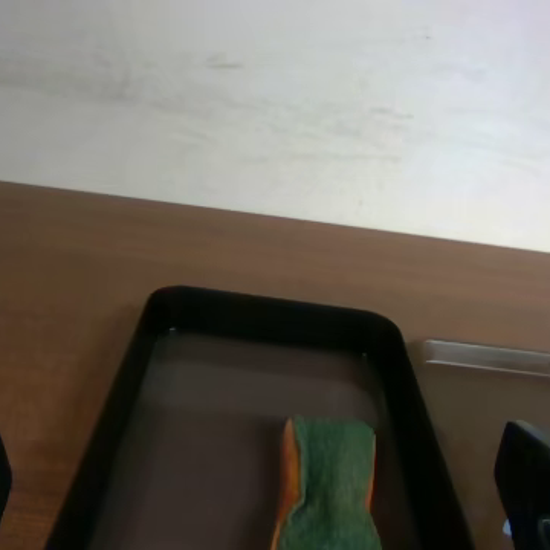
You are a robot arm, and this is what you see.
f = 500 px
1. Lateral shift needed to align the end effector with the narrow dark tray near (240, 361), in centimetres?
1.3 cm left
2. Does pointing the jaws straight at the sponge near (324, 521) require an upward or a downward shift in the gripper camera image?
down
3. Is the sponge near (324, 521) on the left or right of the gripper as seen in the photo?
right
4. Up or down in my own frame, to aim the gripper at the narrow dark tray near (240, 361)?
down
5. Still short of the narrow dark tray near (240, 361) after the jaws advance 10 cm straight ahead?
yes
